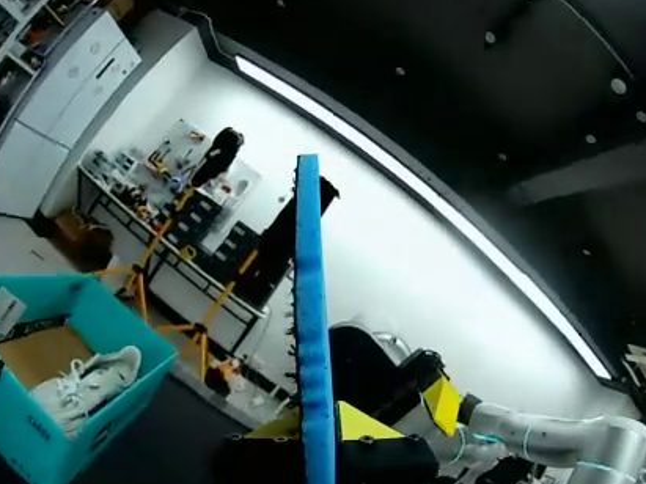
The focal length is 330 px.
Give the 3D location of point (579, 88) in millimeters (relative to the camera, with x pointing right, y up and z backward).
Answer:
(1746, 1130, -1609)

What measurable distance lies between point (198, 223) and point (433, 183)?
213.6 centimetres

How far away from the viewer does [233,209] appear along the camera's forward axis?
10.427 ft

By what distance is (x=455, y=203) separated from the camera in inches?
117.15

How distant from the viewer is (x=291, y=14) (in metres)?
2.973

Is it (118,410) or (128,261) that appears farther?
(128,261)

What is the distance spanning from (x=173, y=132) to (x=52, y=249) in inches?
68.50

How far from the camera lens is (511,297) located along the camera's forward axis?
3393 mm

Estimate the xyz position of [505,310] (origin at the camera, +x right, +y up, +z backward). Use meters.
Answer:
(2.105, -0.746, -3.360)

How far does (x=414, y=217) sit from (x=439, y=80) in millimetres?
1431

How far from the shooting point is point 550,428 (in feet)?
1.261

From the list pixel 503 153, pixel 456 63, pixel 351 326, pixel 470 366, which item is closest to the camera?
pixel 351 326

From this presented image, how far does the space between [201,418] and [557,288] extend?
3.752 m

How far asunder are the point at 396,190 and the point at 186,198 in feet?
6.802

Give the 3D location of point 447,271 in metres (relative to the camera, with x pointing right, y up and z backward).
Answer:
(1.312, -0.290, -3.334)

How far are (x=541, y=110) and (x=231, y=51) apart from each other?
3117 mm

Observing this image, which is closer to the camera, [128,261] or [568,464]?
[568,464]

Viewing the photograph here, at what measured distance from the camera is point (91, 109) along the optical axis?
235.5cm

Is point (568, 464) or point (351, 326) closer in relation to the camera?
point (351, 326)

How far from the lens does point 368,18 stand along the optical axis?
97.56 inches

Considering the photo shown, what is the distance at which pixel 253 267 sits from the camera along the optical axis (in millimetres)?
2413

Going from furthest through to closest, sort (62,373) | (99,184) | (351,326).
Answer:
(99,184) > (62,373) > (351,326)

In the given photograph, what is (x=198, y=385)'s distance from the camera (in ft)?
2.783
